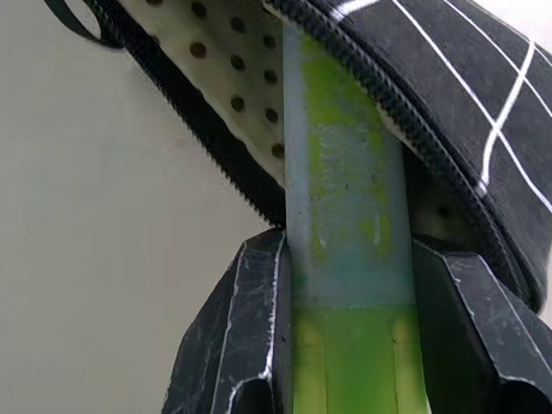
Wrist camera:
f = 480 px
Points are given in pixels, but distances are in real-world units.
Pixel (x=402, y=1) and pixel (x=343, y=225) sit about 5 cm from each other.
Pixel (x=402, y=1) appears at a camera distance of 10 cm.
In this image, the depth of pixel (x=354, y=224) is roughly 9 cm.
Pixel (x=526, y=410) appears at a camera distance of 6 cm.
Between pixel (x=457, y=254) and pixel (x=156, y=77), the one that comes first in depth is pixel (x=457, y=254).
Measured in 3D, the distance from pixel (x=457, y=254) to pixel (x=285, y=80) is 5 cm.
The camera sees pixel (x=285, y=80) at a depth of 10 cm.
